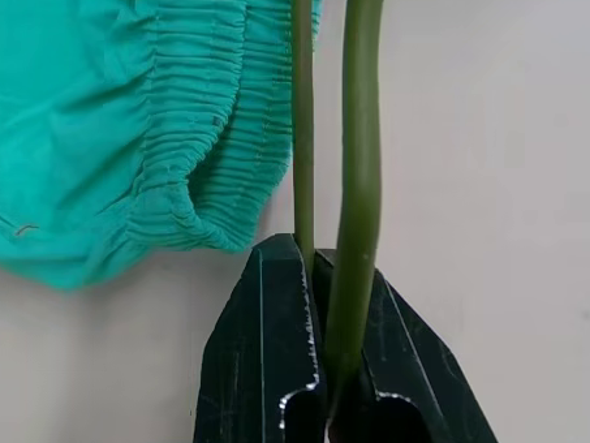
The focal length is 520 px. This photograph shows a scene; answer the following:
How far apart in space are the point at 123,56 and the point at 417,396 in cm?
9.8

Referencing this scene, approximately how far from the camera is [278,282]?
75 mm

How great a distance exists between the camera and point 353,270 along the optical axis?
6.3 cm

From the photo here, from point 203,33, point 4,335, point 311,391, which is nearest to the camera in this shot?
point 311,391

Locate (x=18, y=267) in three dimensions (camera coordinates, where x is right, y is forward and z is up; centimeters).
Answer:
(-6.8, 12.3, -1.1)

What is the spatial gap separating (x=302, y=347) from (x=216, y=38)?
72 mm

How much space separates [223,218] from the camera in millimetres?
118

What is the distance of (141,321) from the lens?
0.154 metres

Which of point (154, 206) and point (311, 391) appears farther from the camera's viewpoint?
point (154, 206)

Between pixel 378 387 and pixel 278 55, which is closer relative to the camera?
pixel 378 387

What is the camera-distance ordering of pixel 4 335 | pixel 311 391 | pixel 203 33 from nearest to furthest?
pixel 311 391
pixel 203 33
pixel 4 335

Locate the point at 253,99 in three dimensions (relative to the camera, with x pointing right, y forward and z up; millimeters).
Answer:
(-9, 112, 26)

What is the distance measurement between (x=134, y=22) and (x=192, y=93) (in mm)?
22

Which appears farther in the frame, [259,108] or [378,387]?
[259,108]

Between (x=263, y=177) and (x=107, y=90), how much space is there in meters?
0.043

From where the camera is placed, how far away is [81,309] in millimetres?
150

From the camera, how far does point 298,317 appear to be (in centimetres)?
6.8

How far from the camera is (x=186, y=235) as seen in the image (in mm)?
116

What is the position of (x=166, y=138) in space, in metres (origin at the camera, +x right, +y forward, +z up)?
(-0.028, 0.111, 0.018)

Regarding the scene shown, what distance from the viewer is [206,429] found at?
0.057m

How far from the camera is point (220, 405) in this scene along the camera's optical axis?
5.8 centimetres

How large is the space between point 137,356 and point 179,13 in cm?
9.9

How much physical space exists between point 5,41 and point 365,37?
0.138 metres
